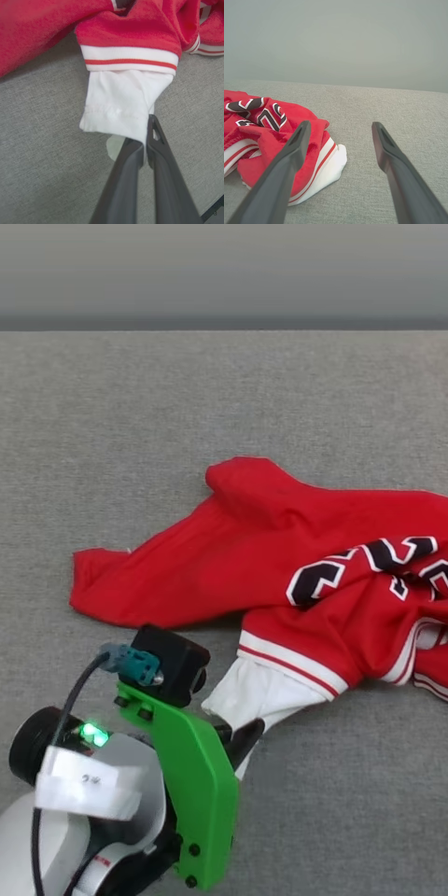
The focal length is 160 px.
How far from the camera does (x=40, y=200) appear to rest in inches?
5.42

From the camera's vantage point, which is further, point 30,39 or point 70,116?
point 70,116

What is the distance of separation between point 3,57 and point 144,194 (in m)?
0.16

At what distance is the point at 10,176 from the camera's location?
137 mm

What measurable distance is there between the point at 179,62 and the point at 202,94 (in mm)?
46

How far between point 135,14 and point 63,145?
0.12 metres

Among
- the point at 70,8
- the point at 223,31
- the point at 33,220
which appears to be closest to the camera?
the point at 70,8

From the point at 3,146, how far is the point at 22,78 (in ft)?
0.18

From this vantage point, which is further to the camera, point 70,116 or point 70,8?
point 70,116

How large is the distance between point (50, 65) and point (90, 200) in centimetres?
12.2

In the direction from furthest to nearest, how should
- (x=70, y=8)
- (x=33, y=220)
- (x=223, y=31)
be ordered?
1. (x=223, y=31)
2. (x=33, y=220)
3. (x=70, y=8)

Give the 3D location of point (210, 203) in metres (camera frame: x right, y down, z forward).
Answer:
(0.106, 0.100, 0.163)

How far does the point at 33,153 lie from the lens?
0.464 feet

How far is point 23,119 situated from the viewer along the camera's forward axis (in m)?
0.14

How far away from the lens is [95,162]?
14.8 cm

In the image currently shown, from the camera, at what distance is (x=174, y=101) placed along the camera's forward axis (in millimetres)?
169

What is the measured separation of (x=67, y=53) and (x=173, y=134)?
5.13 inches

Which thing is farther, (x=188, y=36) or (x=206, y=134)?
(x=206, y=134)

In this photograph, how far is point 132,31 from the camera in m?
0.12

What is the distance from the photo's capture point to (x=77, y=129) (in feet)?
0.49

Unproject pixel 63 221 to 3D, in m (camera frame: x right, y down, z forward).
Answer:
(-0.039, 0.088, 0.139)

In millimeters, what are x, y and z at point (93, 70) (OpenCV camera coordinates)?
(-13, -31, 124)

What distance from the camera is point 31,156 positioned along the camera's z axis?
0.14 meters
